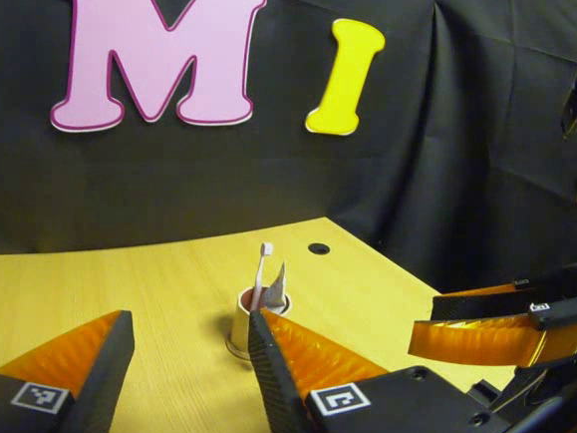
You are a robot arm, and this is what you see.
the spot at column 73, row 254 further from lens than the spot at column 164, row 11
Write 1 for yes and 0 for no.
=> 1
Now determine: the spot at column 303, row 107 or the wooden worktop at column 175, row 406, which is farther from the camera?
=> spot at column 303, row 107
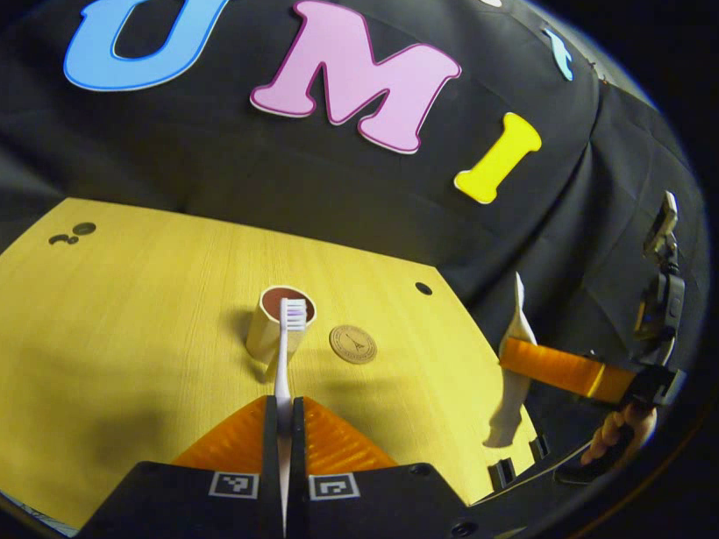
the round brown coaster at column 352, row 343 further from lens than the yellow wooden table at column 96, row 350
Write 1 for yes and 0 for no.
=> 1
Now determine: the spot at column 227, row 199 or the beige cup at column 270, row 323, which is farther from the camera?
=> spot at column 227, row 199
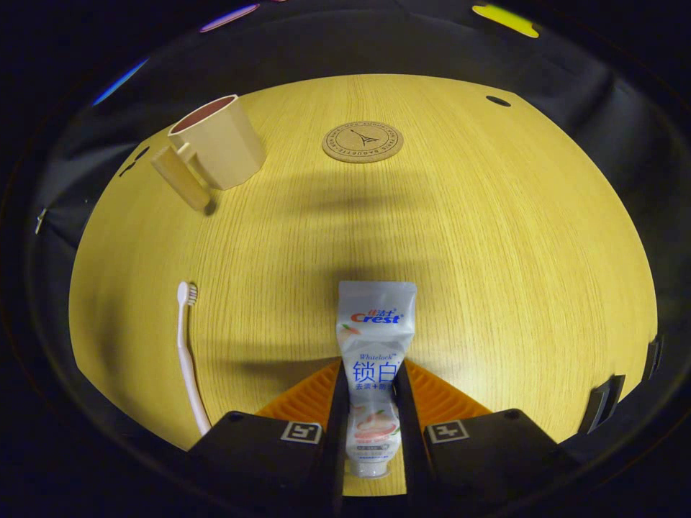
the spot at column 250, row 192 further from lens than the wooden desktop at column 484, row 238
Write 1 for yes and 0 for no.
=> 1
Now determine: the spot at column 397, row 111 or the white toothbrush at column 186, row 353, which is farther from the camera?
=> spot at column 397, row 111
